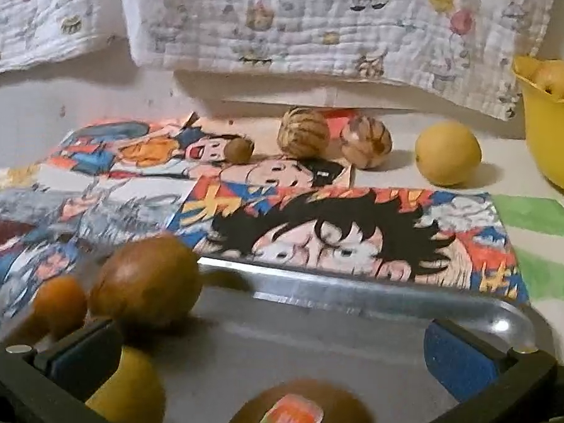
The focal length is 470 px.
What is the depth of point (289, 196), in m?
0.410
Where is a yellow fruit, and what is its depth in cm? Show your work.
Pixel: (447, 151)
Opposite edges: (423, 130), (469, 176)
Size in the image = sqrt((469 - 423)^2 + (176 - 130)^2) = 65 px
True size: about 5.7 cm
Distance from the camera = focal length * true size / size in the image = 470 * 5.7 / 65 = 41.2 cm
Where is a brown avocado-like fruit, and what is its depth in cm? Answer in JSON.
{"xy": [303, 415], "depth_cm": 14.6}
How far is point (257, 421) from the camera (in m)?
0.149
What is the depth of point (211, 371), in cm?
23.8
